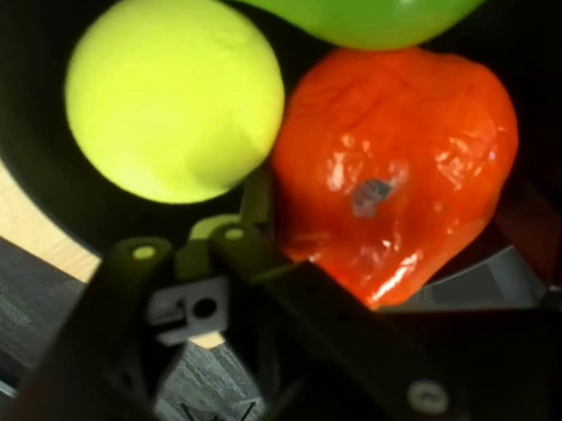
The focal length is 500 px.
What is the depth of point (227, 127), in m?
0.133
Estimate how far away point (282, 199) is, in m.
0.148
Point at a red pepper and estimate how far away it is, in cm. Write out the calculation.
Position in the image: (396, 145)
Edge pixels: (281, 128), (492, 212)
Size in the image = √((492 − 281)² + (212 − 128)²) = 227 px
True size ≈ 6.5 cm
Depth = focal length × true size / size in the image = 500 × 6.5 / 227 = 14.3 cm
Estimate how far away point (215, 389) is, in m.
1.746
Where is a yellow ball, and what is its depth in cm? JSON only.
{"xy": [174, 83], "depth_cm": 12.5}
